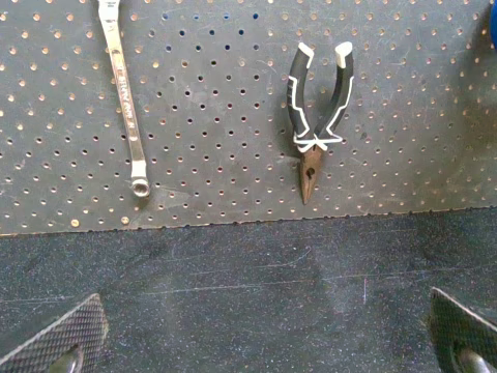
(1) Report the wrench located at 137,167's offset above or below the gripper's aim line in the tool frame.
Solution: Down: 0.055 m.
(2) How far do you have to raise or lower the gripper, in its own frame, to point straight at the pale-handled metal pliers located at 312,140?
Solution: Down: 0.027 m.
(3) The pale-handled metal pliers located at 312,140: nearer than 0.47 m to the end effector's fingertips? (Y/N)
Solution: Y.
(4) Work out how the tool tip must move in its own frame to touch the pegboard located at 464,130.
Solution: Right: 0.203 m, down: 0.031 m, forward: 0.291 m.
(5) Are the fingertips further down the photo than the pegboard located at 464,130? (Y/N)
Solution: Y.
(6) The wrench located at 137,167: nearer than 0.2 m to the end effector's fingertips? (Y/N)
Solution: N.
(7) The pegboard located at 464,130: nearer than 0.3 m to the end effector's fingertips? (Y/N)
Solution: N.
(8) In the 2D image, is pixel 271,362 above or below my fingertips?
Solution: Below.
